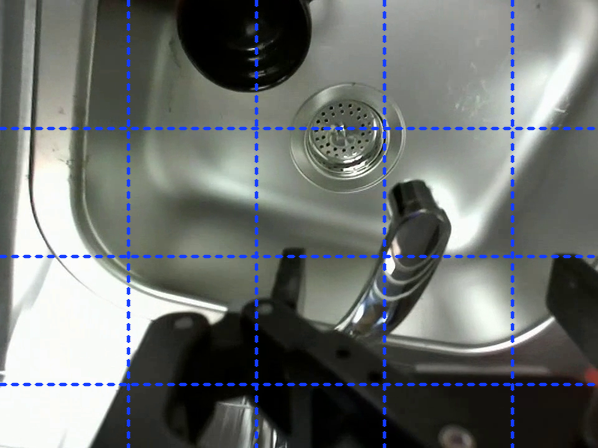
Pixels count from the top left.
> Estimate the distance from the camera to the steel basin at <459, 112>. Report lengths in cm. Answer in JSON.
{"answer_cm": 46.9}
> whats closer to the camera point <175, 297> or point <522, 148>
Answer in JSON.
{"answer": "point <175, 297>"}
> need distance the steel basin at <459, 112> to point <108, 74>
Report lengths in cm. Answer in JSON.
{"answer_cm": 33.3}
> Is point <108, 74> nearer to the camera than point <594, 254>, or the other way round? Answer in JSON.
{"answer": "point <108, 74>"}
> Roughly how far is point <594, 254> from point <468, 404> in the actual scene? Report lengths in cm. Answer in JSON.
{"answer_cm": 42.3}
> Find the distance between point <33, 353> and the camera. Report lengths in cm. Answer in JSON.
{"answer_cm": 45.8}
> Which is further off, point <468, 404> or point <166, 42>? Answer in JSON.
{"answer": "point <166, 42>"}
